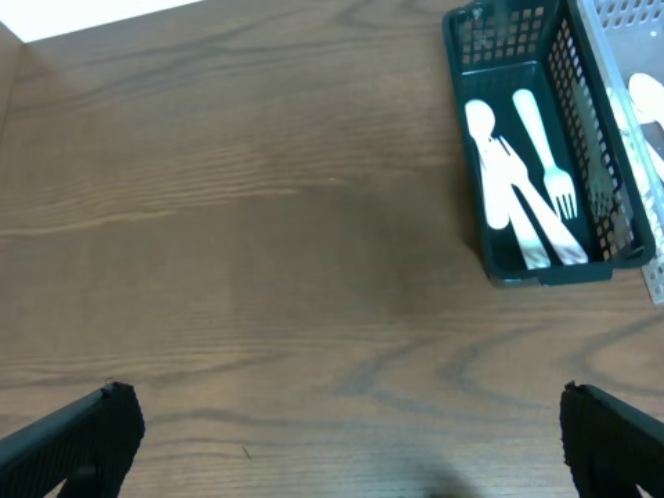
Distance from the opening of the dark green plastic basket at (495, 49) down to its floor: 8.1 centimeters
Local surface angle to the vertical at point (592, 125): 4 degrees
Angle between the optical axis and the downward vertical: 24 degrees
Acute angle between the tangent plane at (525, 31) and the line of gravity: 4 degrees
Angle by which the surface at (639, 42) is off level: 1 degree
